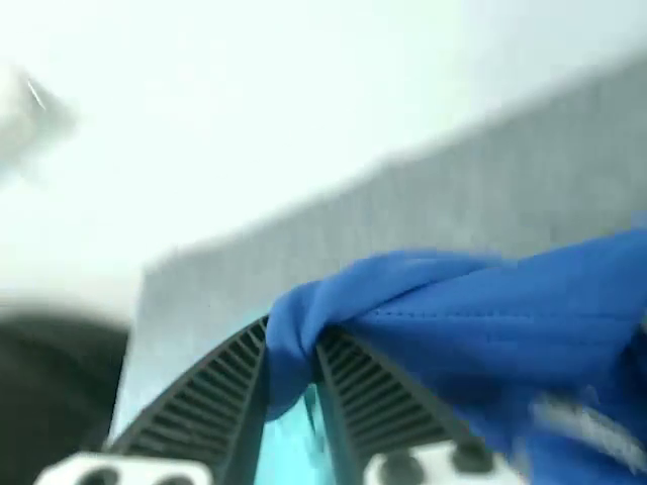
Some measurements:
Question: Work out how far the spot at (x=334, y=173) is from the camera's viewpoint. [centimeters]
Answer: 54.3 cm

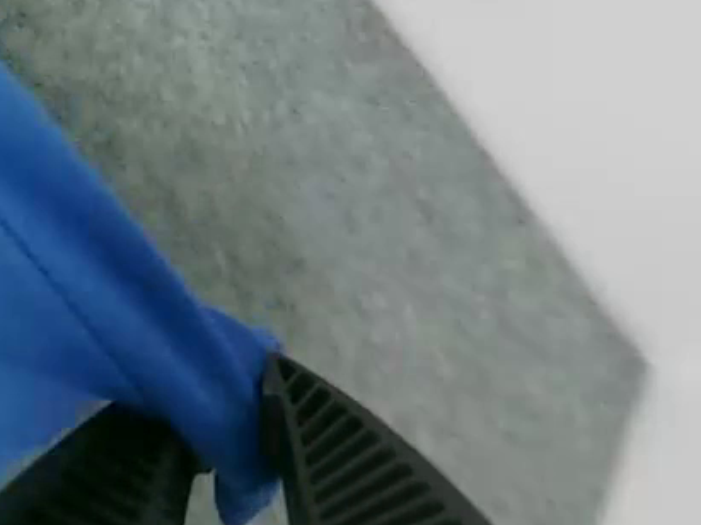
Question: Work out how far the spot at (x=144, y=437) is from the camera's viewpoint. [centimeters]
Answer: 10.8 cm

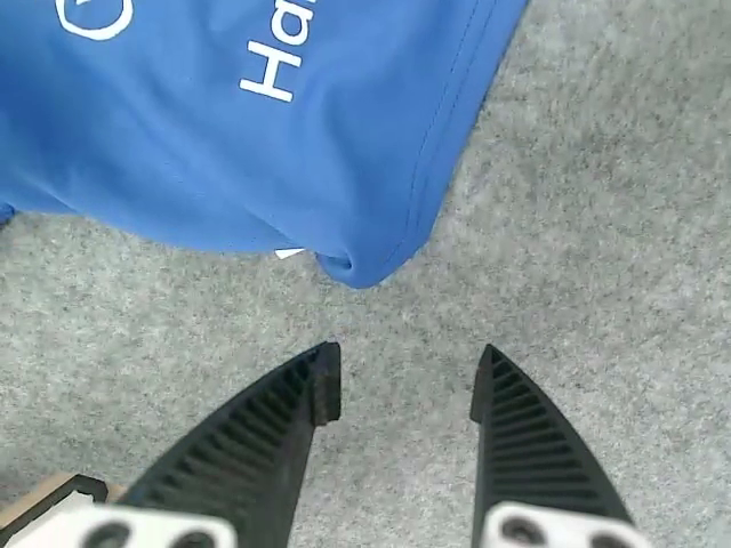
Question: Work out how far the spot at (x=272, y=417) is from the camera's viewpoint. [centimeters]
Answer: 10.3 cm

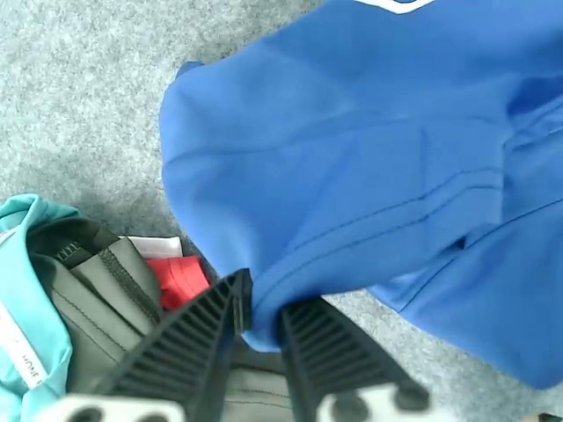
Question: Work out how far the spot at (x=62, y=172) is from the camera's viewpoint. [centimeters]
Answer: 26.5 cm

